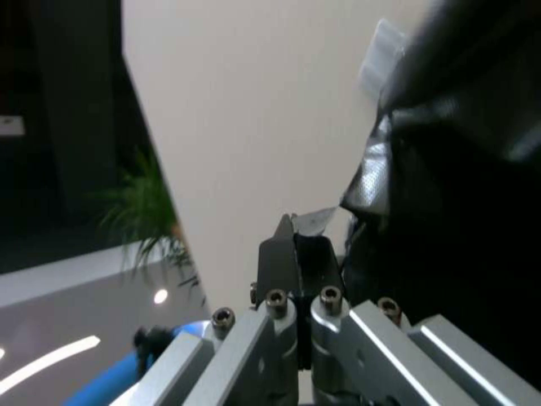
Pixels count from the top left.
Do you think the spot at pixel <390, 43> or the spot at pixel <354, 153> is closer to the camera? The spot at pixel <390, 43>.
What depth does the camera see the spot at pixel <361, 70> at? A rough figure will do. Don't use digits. Twenty-six centimetres.
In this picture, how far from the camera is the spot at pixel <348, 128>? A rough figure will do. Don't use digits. Twenty-eight centimetres.
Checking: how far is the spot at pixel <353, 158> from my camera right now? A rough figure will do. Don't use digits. Twenty-eight centimetres.
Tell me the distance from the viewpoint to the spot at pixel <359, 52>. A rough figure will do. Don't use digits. Twenty-six centimetres.
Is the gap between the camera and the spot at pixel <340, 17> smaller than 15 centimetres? No.
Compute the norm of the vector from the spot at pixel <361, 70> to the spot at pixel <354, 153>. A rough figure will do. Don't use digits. Six centimetres.
